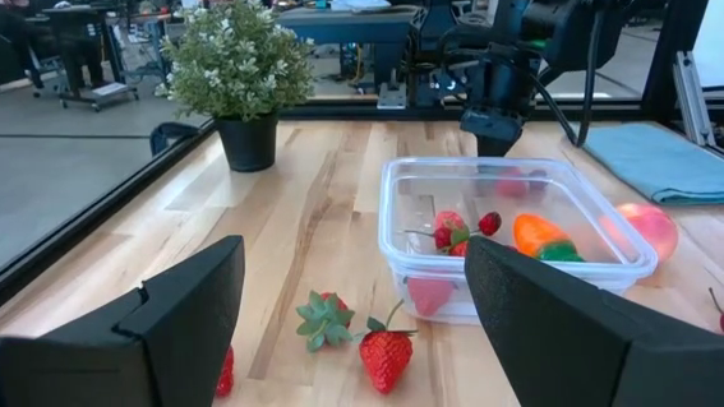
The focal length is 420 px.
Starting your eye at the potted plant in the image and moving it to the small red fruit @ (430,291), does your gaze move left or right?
right

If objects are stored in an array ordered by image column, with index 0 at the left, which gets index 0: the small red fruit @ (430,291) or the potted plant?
the potted plant

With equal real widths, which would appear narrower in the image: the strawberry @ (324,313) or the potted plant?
the potted plant

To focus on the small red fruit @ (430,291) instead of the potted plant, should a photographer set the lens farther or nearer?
nearer

